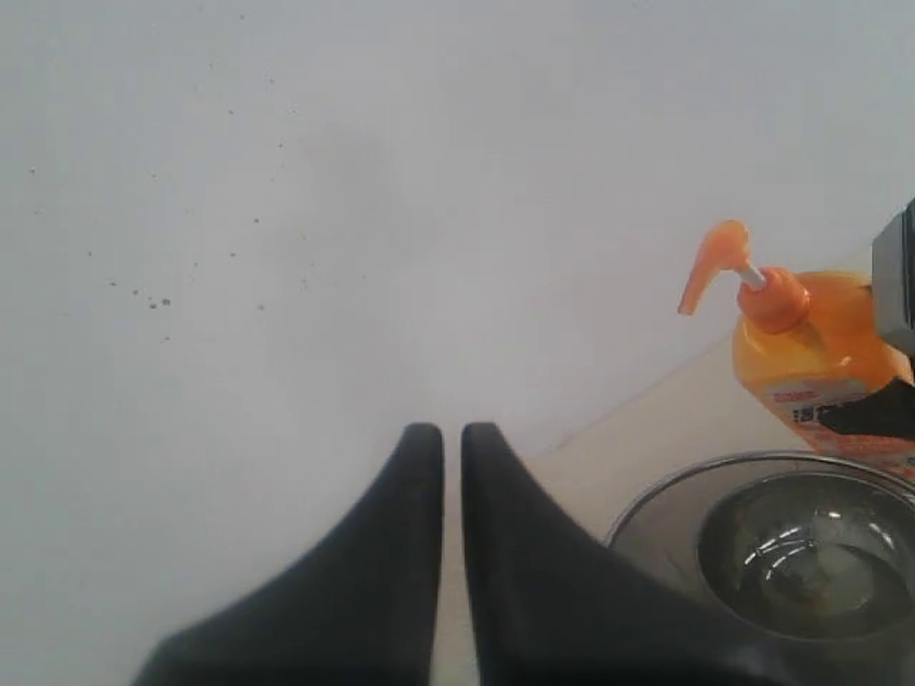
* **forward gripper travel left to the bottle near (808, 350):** 0.29 meters.
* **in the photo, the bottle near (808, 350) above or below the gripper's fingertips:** Above.
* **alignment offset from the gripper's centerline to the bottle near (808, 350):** Right by 0.21 meters / down by 0.10 meters.
